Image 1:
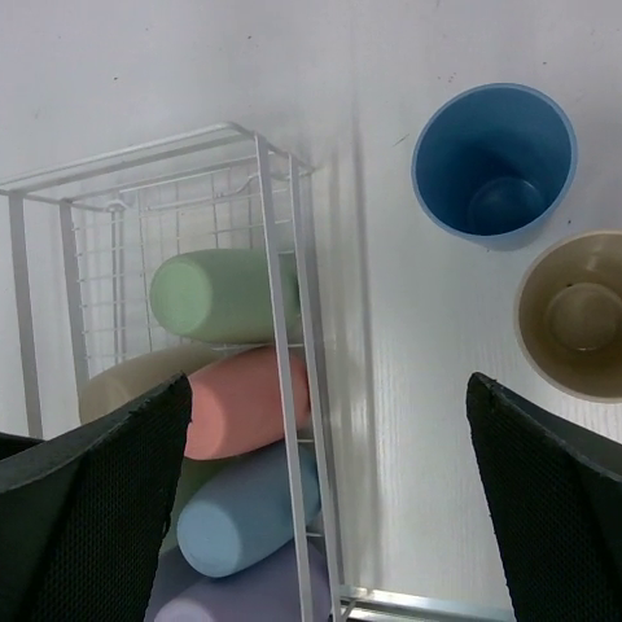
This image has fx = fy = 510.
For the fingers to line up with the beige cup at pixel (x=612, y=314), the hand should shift 8.0 inches to the right.
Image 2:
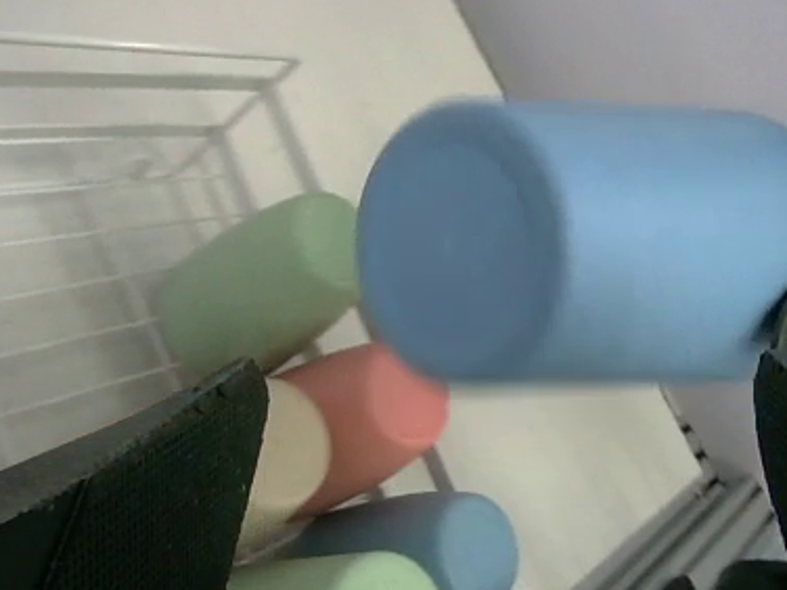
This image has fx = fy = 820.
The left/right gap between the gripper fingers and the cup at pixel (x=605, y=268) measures 0.8 inches to the right.
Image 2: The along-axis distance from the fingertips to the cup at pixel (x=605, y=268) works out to 1.0 inches.
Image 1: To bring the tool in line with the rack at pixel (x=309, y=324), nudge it left.
